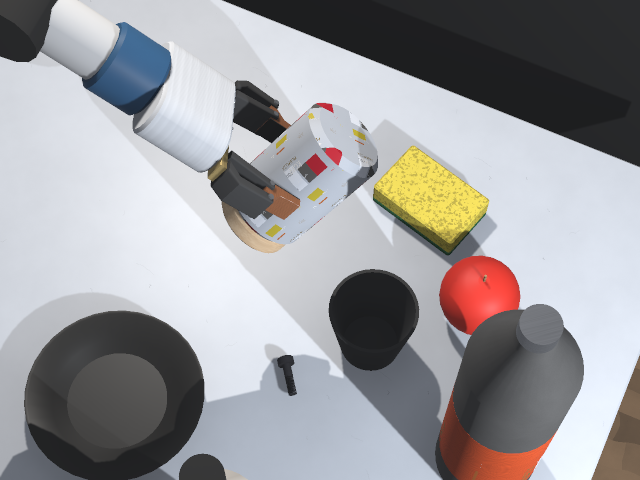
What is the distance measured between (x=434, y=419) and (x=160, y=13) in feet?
1.708

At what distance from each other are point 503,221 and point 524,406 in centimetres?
36.8

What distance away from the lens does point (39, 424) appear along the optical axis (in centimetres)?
113.9

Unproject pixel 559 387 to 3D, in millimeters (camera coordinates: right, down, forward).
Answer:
(169, 104, 910)

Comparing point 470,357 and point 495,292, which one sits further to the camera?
point 495,292

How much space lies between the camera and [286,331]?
1.200 metres

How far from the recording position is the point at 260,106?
1.024 meters

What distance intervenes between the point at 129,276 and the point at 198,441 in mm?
177

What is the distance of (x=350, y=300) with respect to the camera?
45.98 inches

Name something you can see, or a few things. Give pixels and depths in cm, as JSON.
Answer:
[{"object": "plate", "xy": [114, 396], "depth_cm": 116.6}, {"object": "bottle", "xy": [509, 396], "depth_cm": 91.0}]

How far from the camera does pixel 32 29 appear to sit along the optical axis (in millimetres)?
884

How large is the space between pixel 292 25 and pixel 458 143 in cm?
42.7

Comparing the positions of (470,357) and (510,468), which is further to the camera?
(510,468)

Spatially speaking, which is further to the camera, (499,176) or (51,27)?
(499,176)

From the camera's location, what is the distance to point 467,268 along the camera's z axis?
3.804 ft

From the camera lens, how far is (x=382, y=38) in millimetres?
1572

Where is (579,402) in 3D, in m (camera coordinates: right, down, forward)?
(0.236, 0.148, 1.172)

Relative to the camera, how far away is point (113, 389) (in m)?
1.169
